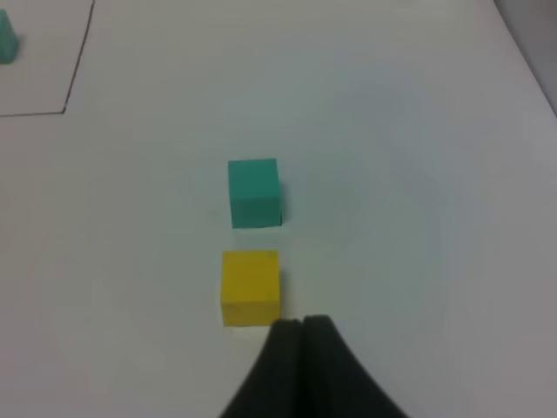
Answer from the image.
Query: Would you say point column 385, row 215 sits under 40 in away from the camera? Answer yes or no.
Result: Yes
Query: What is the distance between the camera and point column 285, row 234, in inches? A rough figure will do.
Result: 17 in
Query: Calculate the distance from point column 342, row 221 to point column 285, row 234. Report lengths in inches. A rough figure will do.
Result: 2 in
